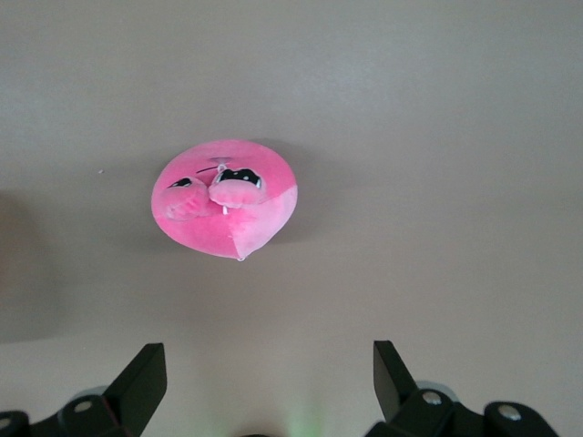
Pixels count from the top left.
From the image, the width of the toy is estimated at 168 millimetres.
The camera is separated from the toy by 352 millimetres.
